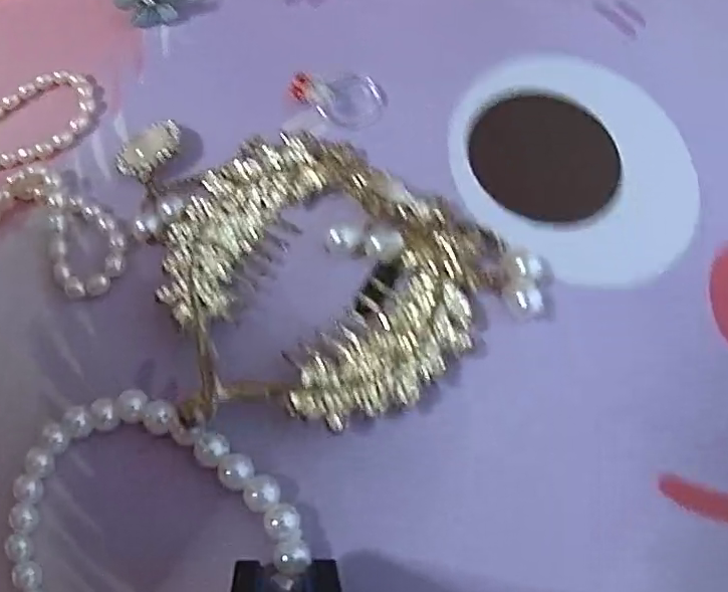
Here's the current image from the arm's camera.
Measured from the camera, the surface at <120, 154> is 15.6 centimetres away.
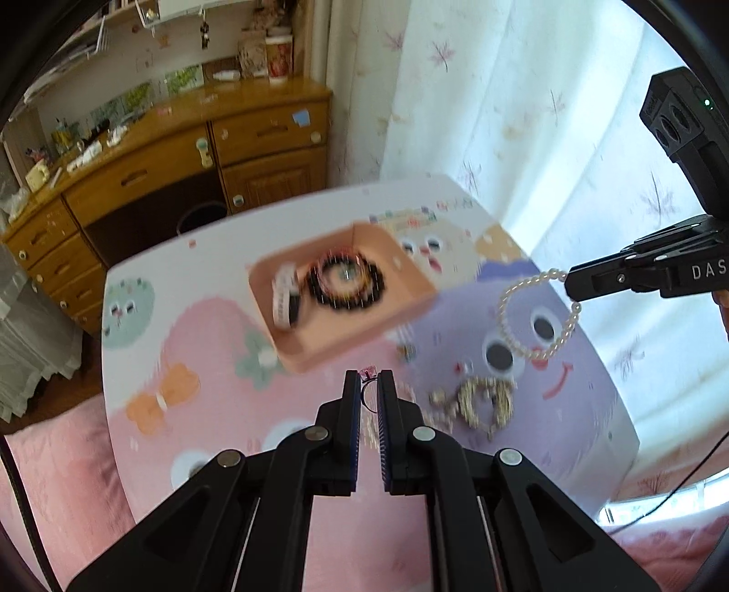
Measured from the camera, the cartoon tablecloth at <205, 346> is 28.4 centimetres away.
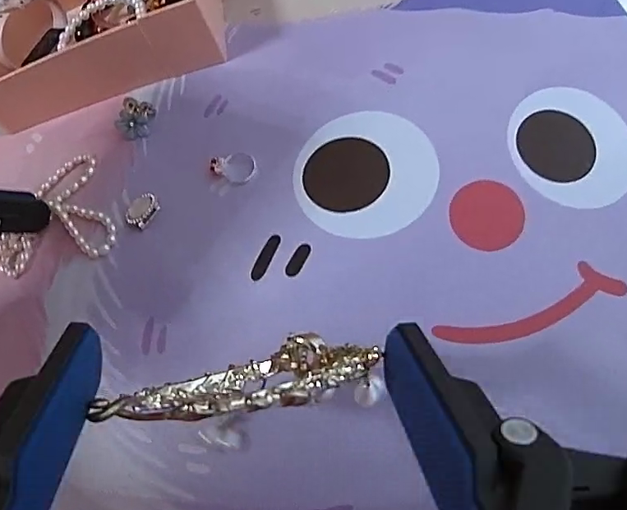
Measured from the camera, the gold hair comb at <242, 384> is 13.3 centimetres away.
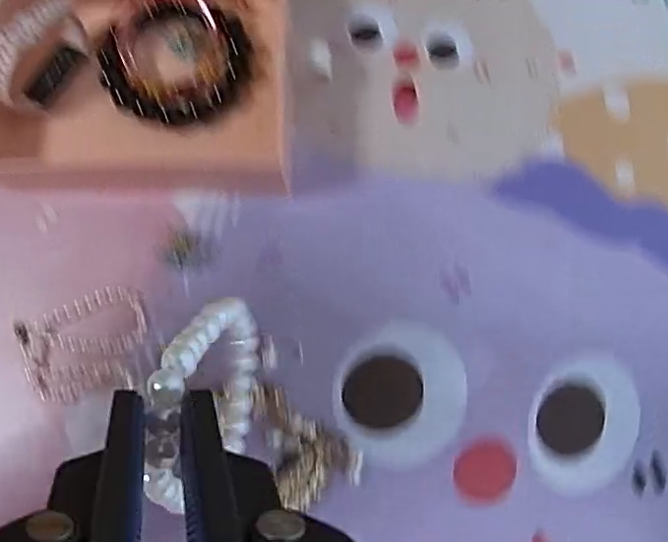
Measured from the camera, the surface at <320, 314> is 29.9 centimetres away.
